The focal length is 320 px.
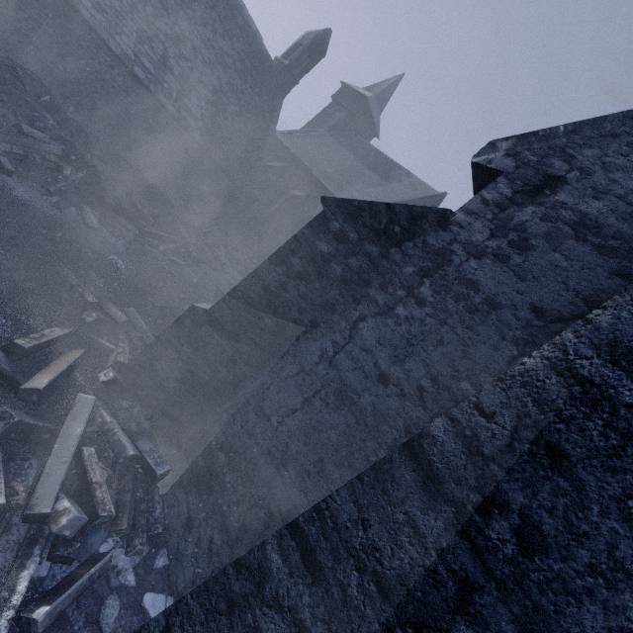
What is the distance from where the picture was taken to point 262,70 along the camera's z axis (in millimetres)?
19000

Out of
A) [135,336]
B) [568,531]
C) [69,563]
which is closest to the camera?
[568,531]

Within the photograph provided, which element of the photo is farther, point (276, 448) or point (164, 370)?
point (164, 370)

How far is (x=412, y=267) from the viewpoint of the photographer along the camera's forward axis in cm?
437

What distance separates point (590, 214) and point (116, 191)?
11.2m

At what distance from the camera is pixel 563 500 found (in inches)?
39.8

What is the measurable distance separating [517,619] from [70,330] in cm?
623

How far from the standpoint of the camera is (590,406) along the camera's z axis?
1.07 meters

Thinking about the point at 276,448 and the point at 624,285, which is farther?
the point at 276,448

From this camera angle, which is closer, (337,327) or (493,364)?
(493,364)

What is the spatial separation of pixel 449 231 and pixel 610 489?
12.7 feet

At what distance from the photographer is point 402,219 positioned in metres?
4.43

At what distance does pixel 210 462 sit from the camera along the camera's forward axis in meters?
4.65

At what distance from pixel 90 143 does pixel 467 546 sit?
13610 millimetres

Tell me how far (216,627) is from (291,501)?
8.97ft

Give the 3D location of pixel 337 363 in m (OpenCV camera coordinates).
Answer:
(0.29, 0.64, 4.34)

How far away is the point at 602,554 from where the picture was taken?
0.93 m

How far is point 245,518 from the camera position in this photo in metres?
4.07

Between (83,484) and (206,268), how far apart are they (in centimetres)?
1045

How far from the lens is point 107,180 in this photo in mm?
9195

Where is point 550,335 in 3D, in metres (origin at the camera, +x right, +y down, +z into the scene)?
(2.48, 0.20, 3.35)

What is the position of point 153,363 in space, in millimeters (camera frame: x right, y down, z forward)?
(-2586, 747, 5031)

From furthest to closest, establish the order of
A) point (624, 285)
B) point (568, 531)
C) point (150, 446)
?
1. point (150, 446)
2. point (624, 285)
3. point (568, 531)
